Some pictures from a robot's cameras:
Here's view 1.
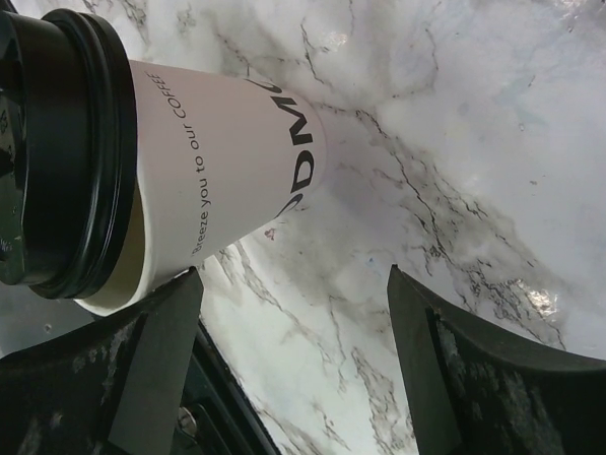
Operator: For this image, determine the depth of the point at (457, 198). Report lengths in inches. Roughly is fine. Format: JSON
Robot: {"result_in": 6}
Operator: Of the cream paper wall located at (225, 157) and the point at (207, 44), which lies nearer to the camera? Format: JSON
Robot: {"result": "cream paper wall located at (225, 157)"}
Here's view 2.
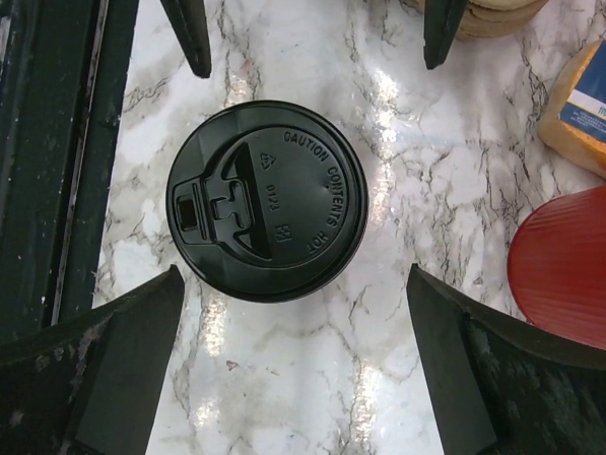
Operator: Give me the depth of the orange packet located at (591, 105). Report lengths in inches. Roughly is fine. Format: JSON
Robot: {"result_in": 10}
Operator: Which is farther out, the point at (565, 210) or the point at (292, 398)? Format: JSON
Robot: {"result": "point at (292, 398)"}
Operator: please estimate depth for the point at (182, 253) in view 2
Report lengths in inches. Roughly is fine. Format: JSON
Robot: {"result_in": 7}
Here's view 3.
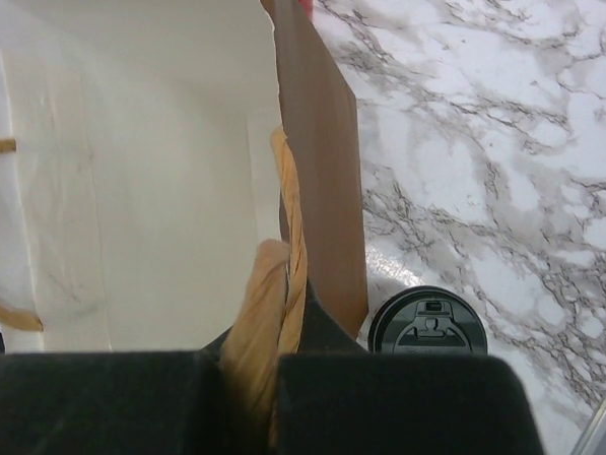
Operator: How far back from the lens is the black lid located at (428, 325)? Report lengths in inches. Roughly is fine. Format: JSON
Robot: {"result_in": 12}
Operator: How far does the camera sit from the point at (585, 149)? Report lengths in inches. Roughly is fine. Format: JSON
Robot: {"result_in": 17}
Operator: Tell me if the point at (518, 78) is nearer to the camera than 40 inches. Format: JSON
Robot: {"result": true}
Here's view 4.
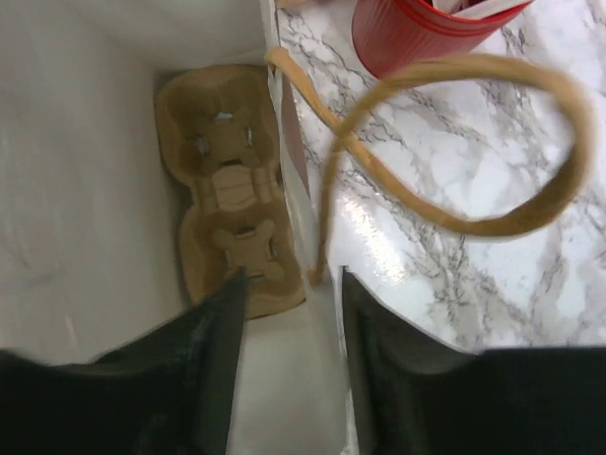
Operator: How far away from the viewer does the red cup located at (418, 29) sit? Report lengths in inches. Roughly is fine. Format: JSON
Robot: {"result_in": 10}
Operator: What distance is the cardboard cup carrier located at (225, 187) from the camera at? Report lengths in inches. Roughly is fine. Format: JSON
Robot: {"result_in": 13}
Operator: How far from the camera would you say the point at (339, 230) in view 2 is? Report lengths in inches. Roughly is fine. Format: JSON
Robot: {"result_in": 7}
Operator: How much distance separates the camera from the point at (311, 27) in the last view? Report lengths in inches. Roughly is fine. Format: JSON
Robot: {"result_in": 15}
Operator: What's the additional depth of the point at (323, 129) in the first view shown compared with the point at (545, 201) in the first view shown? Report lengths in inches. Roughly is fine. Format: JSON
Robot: {"result_in": 2}
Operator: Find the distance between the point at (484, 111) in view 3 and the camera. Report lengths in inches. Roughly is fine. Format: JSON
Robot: {"result_in": 17}
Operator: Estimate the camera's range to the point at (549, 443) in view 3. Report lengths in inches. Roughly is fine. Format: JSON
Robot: {"result_in": 16}
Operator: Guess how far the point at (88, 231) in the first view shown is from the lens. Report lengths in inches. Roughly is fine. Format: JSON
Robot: {"result_in": 4}
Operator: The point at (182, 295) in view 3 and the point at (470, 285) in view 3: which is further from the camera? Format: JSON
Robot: {"result": "point at (470, 285) in view 3"}
